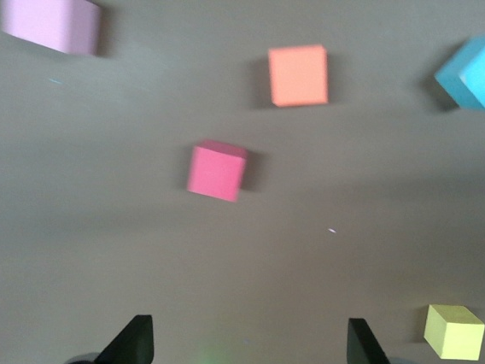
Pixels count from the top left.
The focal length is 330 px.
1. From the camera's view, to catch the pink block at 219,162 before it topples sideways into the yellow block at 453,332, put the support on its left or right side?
Right
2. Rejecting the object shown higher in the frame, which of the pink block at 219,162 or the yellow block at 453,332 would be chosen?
The yellow block
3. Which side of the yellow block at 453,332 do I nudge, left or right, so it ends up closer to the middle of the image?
Right
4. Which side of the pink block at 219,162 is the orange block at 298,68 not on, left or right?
Left
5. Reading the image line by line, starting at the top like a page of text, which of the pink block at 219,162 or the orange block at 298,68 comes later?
The pink block
